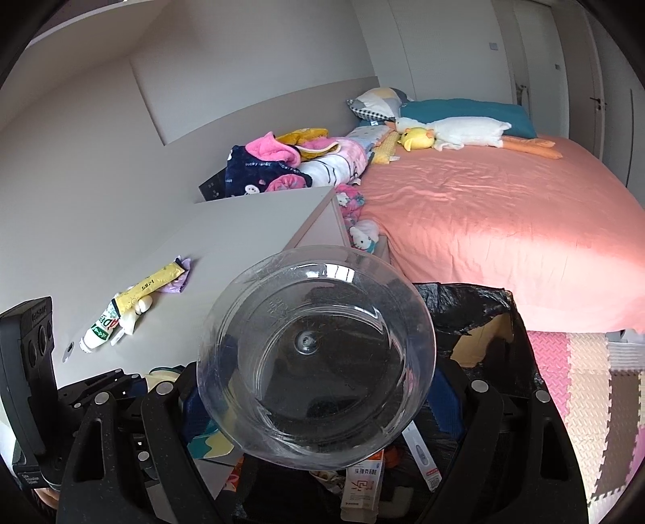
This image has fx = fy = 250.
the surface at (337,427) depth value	6.6 centimetres.
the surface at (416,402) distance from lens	6.7 centimetres.
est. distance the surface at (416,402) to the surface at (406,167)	123.2 centimetres.
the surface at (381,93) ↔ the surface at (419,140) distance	73.8 centimetres.
